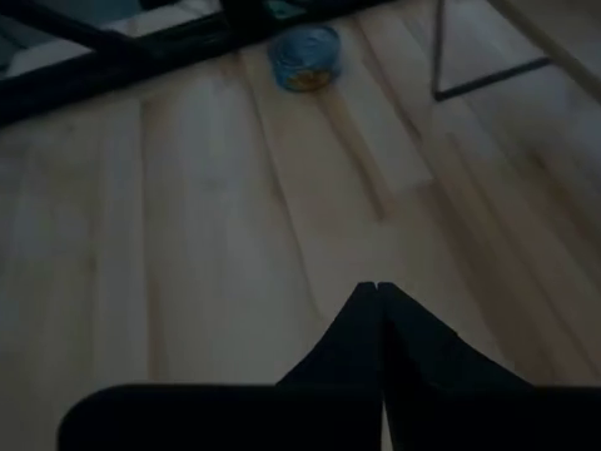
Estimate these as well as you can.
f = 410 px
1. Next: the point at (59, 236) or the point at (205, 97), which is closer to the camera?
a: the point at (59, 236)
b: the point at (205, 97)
a: the point at (59, 236)
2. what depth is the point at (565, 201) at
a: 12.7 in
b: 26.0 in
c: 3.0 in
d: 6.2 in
a: 12.7 in
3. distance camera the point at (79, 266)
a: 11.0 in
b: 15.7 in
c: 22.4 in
b: 15.7 in
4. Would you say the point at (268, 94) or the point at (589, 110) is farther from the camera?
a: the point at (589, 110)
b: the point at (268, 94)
b: the point at (268, 94)
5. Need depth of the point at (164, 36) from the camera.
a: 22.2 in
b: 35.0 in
a: 22.2 in
